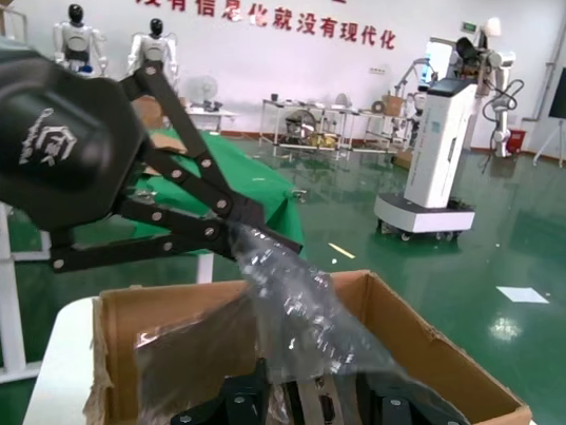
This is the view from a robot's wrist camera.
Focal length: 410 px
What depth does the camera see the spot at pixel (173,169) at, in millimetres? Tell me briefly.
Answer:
Measured from the camera, the spot at pixel (173,169) is 210 mm away.
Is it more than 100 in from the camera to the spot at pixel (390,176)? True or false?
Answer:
True.
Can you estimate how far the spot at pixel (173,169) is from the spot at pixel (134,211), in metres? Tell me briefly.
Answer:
The spot at pixel (134,211) and the spot at pixel (173,169) are 0.029 m apart.
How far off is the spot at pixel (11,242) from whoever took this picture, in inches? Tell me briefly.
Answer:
The camera is separated from the spot at pixel (11,242) by 95.4 in.
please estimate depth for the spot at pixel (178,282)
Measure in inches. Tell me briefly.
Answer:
From the viewpoint of this photo, the spot at pixel (178,282) is 87.4 in away.
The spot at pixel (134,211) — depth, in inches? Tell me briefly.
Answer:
The estimated depth of the spot at pixel (134,211) from the camera is 8.2 in.
